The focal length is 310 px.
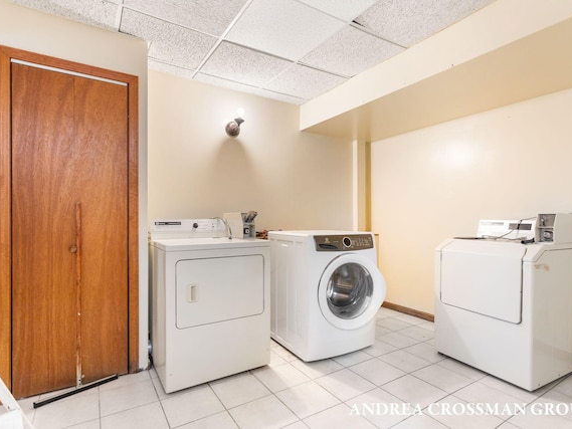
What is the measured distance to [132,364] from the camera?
228 centimetres

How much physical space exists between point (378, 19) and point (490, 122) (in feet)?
5.27

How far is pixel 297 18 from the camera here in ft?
6.79

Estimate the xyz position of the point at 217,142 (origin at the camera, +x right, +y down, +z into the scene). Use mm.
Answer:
(-677, -722, 3128)

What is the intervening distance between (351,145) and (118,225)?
298 centimetres

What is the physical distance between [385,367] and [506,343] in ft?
2.74

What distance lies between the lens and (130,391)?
80.3 inches

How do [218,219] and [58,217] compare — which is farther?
[218,219]

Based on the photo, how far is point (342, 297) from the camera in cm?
278

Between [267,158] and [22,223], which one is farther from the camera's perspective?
[267,158]

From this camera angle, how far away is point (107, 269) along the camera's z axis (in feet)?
7.20

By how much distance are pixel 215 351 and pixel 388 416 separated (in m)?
1.14

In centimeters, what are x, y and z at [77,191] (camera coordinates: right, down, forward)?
(-138, -15, 211)

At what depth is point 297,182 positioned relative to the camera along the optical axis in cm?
368

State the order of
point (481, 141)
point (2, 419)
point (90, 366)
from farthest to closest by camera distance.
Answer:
point (481, 141), point (90, 366), point (2, 419)

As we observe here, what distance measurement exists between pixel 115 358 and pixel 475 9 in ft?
10.9

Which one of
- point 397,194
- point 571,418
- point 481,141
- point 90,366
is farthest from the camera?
point 397,194

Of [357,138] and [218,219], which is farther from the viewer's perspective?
[357,138]

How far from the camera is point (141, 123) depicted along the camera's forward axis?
2.32m

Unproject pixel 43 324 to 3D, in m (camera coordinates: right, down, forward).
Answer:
(-1.52, 0.69, 2.01)

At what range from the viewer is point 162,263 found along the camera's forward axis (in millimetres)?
2071

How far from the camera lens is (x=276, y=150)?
3.53 m

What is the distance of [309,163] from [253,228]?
59.0 inches
